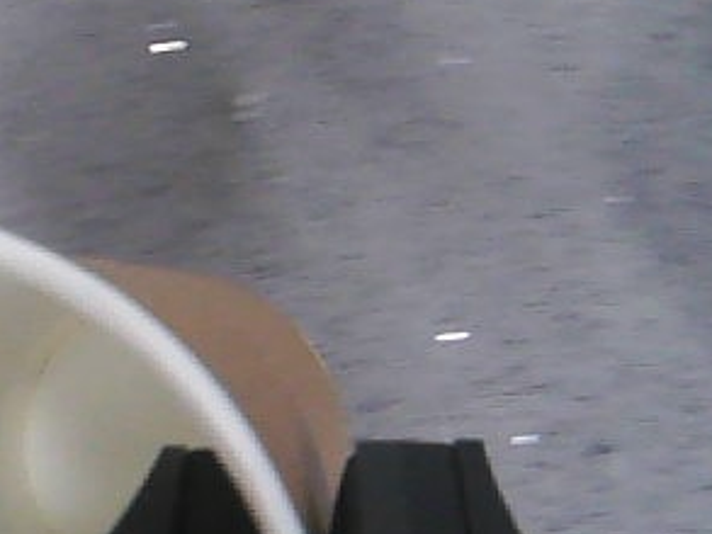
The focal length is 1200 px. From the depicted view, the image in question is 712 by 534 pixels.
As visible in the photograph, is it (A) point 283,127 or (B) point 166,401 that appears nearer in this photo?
(B) point 166,401

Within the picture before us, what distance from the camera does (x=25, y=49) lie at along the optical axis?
357 mm

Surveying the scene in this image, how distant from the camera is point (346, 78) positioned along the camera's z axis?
335 millimetres

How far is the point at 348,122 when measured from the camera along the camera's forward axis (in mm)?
333

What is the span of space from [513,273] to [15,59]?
0.163m

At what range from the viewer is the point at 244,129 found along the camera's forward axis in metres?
0.339

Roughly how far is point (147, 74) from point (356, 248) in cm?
8.3

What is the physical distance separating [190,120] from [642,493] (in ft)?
0.522

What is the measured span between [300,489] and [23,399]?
88 millimetres

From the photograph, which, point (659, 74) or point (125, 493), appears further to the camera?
point (659, 74)

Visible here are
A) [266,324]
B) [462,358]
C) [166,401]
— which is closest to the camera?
[166,401]

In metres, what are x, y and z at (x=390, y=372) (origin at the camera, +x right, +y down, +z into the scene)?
(0.009, 0.028, 0.318)

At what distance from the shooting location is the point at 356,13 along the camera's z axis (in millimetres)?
338

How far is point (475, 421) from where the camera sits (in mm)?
312

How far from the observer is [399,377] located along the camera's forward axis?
31.7 cm

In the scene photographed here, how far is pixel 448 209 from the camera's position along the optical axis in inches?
12.71

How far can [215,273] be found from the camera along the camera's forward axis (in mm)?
332

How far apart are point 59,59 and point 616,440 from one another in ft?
0.632

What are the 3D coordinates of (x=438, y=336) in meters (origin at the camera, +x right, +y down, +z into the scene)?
(0.022, 0.018, 0.317)

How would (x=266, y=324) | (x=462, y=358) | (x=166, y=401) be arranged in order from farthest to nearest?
(x=462, y=358)
(x=266, y=324)
(x=166, y=401)

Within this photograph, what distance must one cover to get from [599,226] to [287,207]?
0.084 m

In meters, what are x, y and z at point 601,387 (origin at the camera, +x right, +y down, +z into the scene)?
(0.062, 0.031, 0.307)

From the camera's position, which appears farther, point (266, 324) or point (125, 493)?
point (266, 324)
